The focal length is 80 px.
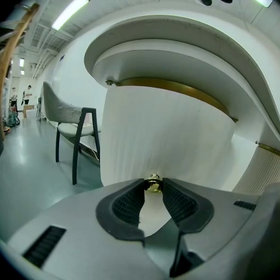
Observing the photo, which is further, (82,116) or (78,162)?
(78,162)

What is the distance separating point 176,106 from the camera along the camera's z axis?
95mm

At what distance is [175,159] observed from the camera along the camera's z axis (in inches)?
4.25

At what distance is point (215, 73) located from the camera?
0.194 ft

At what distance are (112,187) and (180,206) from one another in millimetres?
78

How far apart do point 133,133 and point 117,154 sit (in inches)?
1.84

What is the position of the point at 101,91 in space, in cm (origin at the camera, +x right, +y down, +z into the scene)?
(-43.7, -52.8, 80.7)

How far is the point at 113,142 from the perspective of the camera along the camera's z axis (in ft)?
0.449

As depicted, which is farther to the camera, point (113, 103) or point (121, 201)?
point (113, 103)

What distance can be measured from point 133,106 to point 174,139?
0.073 meters

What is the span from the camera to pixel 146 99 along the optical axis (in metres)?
0.104

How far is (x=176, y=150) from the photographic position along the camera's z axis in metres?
0.106

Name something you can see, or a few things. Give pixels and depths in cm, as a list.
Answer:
- small brass knob (153, 183): 10.6 cm

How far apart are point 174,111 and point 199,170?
0.102 metres

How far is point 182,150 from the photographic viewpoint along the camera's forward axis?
104 mm

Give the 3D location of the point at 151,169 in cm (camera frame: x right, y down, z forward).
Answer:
(1.6, 4.4, 11.7)

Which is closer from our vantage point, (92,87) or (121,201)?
(121,201)

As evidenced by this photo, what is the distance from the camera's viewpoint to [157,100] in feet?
0.327
